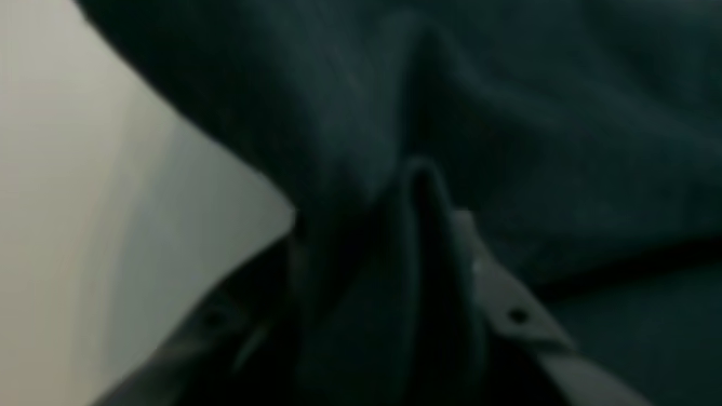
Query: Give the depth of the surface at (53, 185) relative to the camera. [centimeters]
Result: 13.5 cm
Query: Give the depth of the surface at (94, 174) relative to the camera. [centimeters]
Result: 13.7 cm
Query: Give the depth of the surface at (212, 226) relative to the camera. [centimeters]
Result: 14.1 cm
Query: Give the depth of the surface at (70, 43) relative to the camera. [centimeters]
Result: 13.5 cm
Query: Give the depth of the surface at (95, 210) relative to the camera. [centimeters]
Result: 13.7 cm
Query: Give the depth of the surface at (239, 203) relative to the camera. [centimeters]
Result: 14.2 cm
